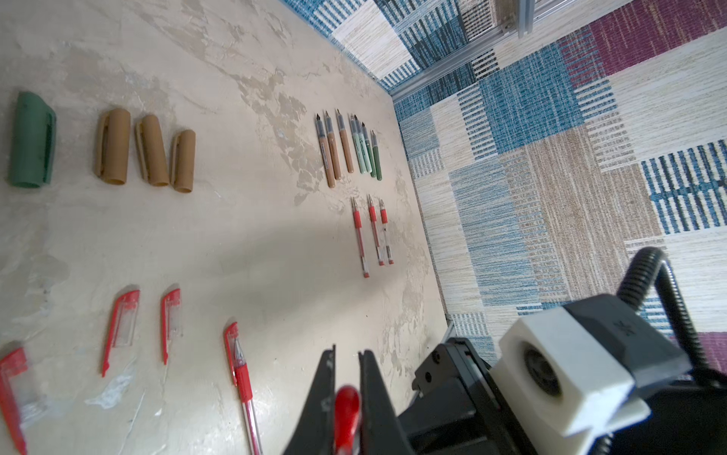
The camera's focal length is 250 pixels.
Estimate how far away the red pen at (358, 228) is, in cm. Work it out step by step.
Actual span ≈ 14.0 cm
Edges: (353, 198), (367, 277)
Span in the image = √((367 − 353)² + (277 − 198)²) = 80 px
Depth = focal length × actual span / span in the image = 250 × 14.0 / 80 = 43.8 cm
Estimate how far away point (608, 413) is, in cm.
9.2
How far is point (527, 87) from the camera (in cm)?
69.2
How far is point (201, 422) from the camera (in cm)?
20.8
